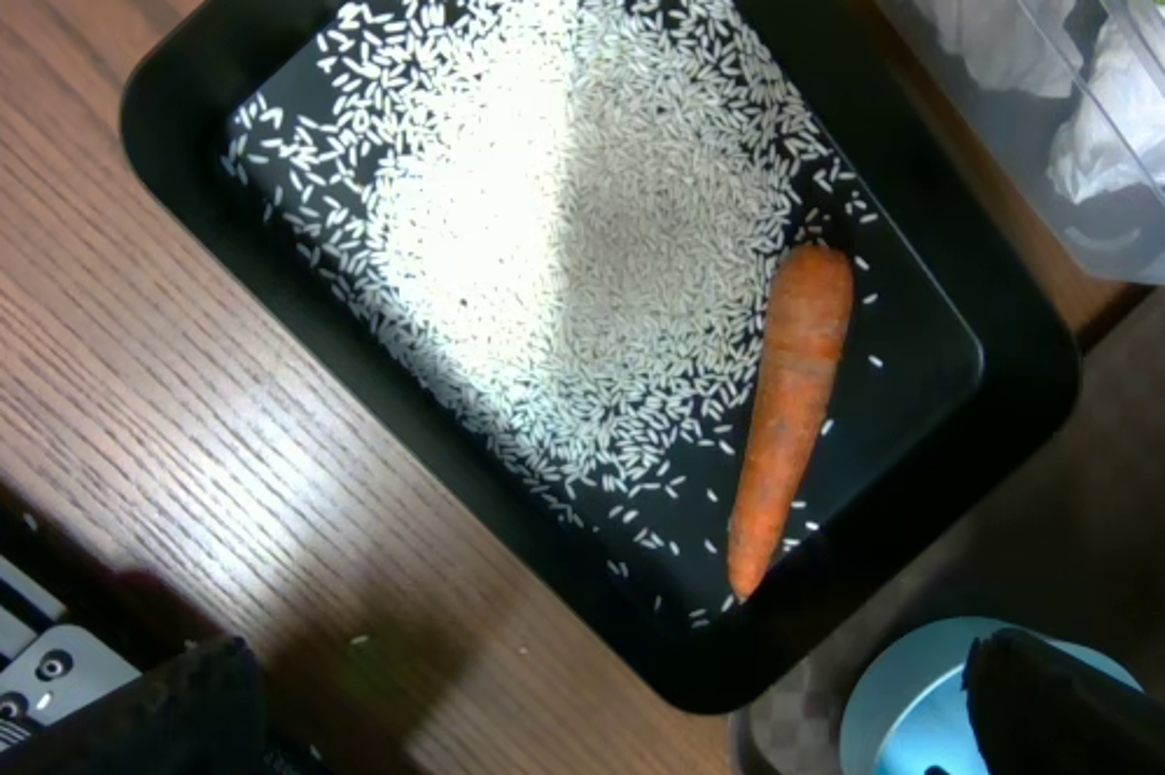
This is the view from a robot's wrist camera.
With the gripper camera view in mind, would the carrot be wider than 1 cm? True or false?
=> True.
If the carrot @ (808, 311) had to go to where the black tray @ (944, 428) is, what would the move be in the camera's left/right, up/down and forward/back directions? Roughly is fine.
=> Right by 6 cm, down by 4 cm and forward by 4 cm.
